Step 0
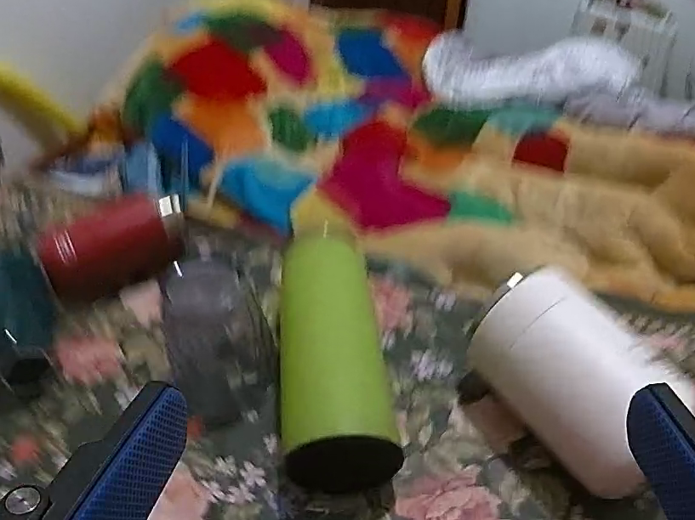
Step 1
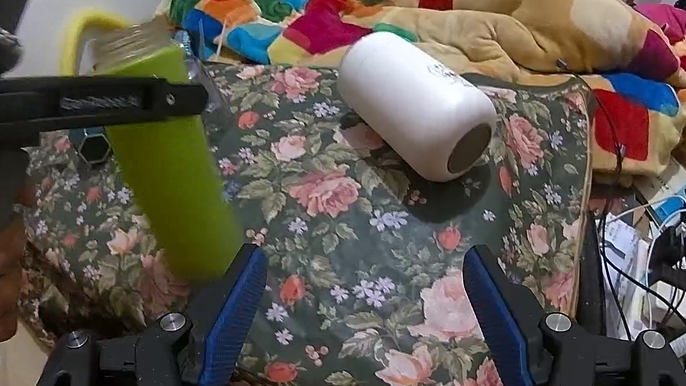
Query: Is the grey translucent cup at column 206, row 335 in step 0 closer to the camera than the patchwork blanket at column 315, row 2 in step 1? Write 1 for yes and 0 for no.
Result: 1
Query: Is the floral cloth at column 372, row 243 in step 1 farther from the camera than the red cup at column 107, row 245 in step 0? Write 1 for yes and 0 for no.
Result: 0
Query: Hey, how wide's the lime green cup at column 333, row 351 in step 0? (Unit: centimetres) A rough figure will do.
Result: 6 centimetres
